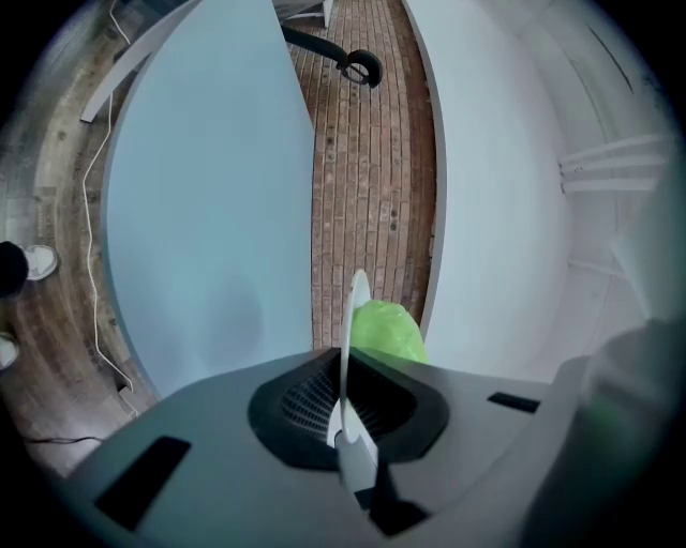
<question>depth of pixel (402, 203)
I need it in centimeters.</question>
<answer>78.9 centimeters</answer>
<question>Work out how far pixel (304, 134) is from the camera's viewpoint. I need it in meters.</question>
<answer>0.536 meters</answer>
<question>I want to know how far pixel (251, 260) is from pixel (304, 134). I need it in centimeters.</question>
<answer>59.8 centimeters</answer>
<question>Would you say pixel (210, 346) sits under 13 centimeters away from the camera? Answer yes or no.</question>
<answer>No</answer>
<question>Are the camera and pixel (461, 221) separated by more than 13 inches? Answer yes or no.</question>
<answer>Yes</answer>
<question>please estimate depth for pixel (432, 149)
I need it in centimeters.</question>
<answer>71.1 centimeters</answer>
